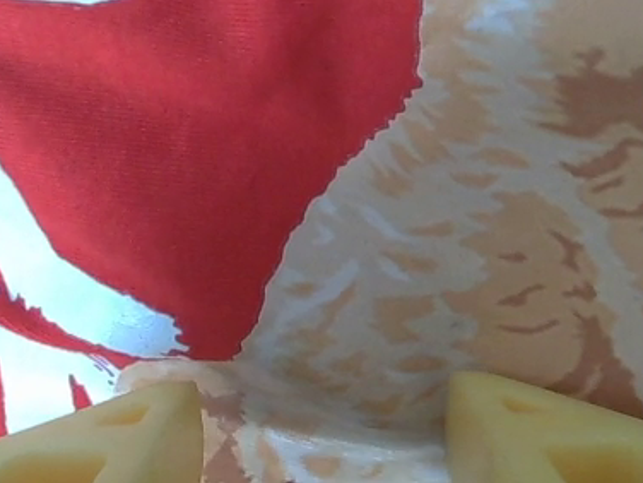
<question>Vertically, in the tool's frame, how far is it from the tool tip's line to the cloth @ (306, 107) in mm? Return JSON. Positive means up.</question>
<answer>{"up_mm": 41}</answer>
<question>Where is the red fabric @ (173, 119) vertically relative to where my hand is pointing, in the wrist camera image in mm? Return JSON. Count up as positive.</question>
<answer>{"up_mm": 39}</answer>
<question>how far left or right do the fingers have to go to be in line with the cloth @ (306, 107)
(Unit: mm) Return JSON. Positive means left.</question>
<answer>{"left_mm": 2}</answer>
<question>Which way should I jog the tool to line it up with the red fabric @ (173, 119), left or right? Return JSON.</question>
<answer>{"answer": "left"}</answer>
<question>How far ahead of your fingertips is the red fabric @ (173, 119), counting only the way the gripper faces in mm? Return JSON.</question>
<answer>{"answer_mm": 11}</answer>
